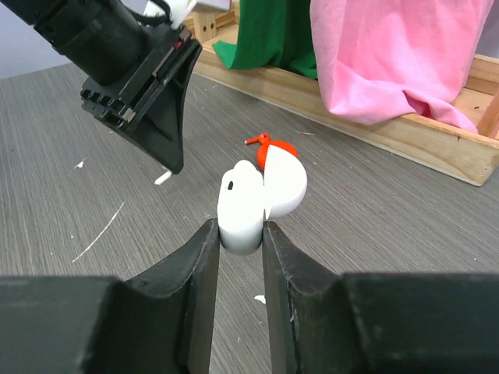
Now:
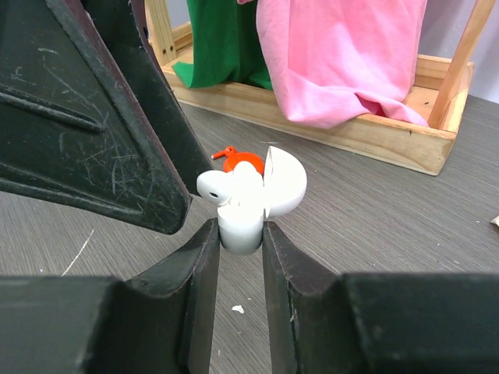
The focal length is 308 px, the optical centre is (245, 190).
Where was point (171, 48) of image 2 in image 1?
[212, 26]
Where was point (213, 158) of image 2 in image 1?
[246, 143]
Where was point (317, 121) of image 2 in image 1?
[359, 117]
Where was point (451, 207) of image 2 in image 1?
[492, 222]
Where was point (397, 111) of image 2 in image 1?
[446, 114]
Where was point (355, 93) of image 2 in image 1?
[402, 91]
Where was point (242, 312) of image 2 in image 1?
[265, 302]
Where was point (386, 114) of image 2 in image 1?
[433, 116]
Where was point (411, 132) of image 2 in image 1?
[459, 137]
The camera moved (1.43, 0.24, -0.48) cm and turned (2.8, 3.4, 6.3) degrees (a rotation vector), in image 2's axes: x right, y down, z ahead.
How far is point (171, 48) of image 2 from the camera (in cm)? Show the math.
In image 1: (212, 26)
Lens distortion: small
With the camera's turn undone = (212, 26) rotated by (-2.8, -3.4, -6.3) degrees = (178, 49)
Parallax in x = 178 - 171 = 7 px, too small to triangulate
Depth ≈ 63.4 cm
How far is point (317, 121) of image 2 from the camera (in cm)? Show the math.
In image 1: (359, 117)
Lens distortion: small
With the camera's turn undone = (359, 117) rotated by (-2.8, -3.4, -6.3) degrees = (330, 123)
Parallax in x = 330 - 317 = 13 px
Pixels from centre = 330 - 245 = 85 px
Depth = (focal length · move right - pixels from centre · move ahead) / parallax = (308 · 1.43 - 85 · (-0.48)) / 13 = (440.44 - (-40.8)) / 13 = 481.24 / 13 = 37.0 cm
